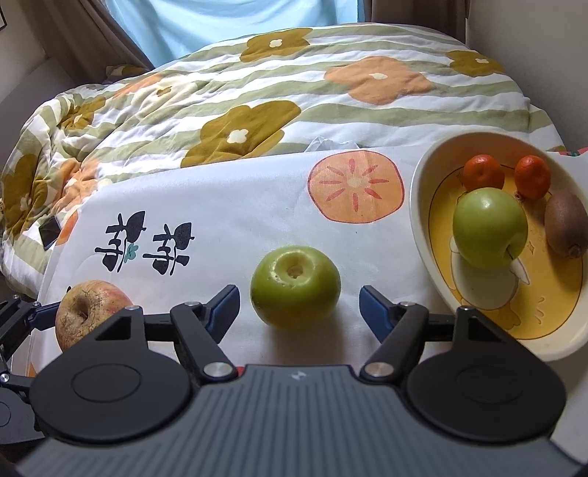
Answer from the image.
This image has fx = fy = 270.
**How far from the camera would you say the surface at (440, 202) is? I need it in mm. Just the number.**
197

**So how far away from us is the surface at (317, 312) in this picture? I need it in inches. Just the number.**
5.1

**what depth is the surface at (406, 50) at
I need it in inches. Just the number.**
28.6

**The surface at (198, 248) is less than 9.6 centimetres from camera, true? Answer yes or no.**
no

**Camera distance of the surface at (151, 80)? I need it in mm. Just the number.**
869

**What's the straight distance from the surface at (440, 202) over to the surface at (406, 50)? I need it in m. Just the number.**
0.818

